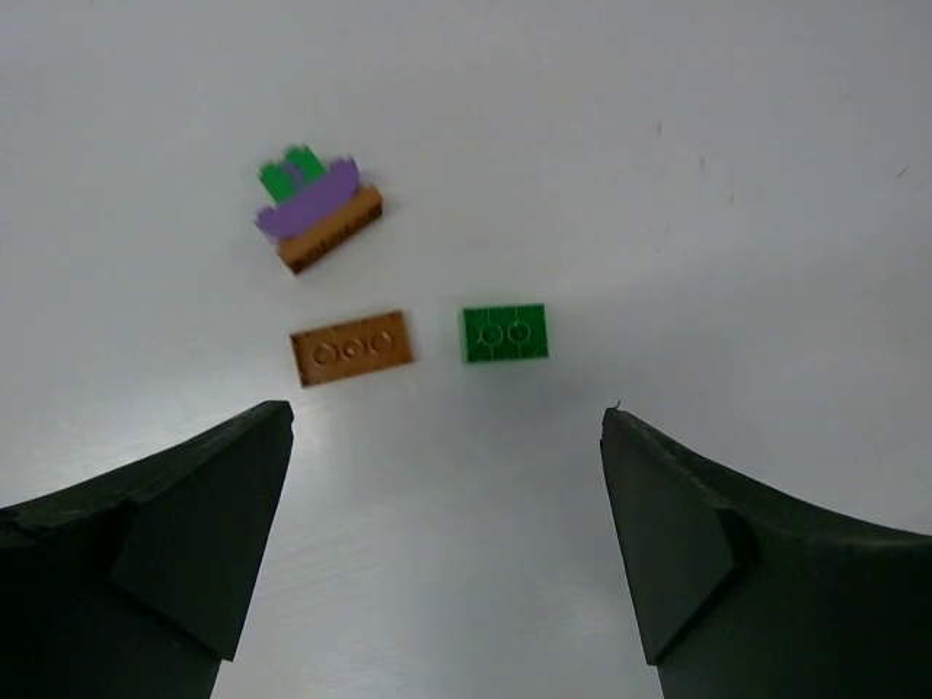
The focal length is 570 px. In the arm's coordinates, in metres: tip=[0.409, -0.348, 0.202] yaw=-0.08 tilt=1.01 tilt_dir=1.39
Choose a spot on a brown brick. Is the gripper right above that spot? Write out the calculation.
Brown brick: at (354, 348)
Where the gripper would land: (404, 420)
Gap right in the picture ~ -0.029 m
Gap up in the picture ~ 0.041 m
Picture right, in the arm's axes = (cos(yaw), sin(yaw)) = (cos(-0.08), sin(-0.08)) = (0.997, -0.080)
Picture up, in the arm's axes = (-sin(yaw), cos(yaw)) = (0.080, 0.997)
Move = gap right * picture right + gap up * picture up = -0.029 * (0.997, -0.080) + 0.041 * (0.080, 0.997) = (-0.026, 0.043) m
Target = tip + move = (0.409, -0.348) + (-0.026, 0.043) = (0.383, -0.305) m
Length of the move = sqrt((-0.026)**2 + 0.043**2) = 0.050 m
Lined up (within 0.02 m)? 0.050 >= 0.02, so no
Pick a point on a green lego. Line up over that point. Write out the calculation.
Green lego: at (500, 334)
Where the gripper would land: (404, 420)
Gap right in the picture ~ 0.051 m
Gap up in the picture ~ 0.049 m
Picture right, in the arm's axes = (cos(yaw), sin(yaw)) = (cos(-0.08), sin(-0.08)) = (0.997, -0.080)
Picture up, in the arm's axes = (-sin(yaw), cos(yaw)) = (0.080, 0.997)
Move = gap right * picture right + gap up * picture up = 0.051 * (0.997, -0.080) + 0.049 * (0.080, 0.997) = (0.055, 0.045) m
Target = tip + move = (0.409, -0.348) + (0.055, 0.045) = (0.464, -0.303) m
Length of the move = sqrt(0.055**2 + 0.045**2) = 0.071 m
Lined up before the move (within 0.02 m)? 0.071 >= 0.02, so no
